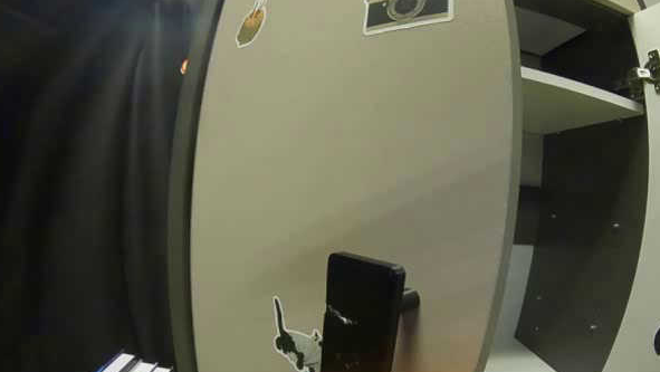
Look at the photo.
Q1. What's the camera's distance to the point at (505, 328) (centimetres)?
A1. roughly 58.2cm

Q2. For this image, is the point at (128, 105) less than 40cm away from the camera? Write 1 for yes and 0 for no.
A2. 0

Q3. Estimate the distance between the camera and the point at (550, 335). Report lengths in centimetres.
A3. roughly 46.0cm

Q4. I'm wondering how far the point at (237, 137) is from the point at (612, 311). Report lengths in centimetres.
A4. roughly 48.3cm

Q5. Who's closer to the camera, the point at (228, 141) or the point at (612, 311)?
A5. the point at (228, 141)

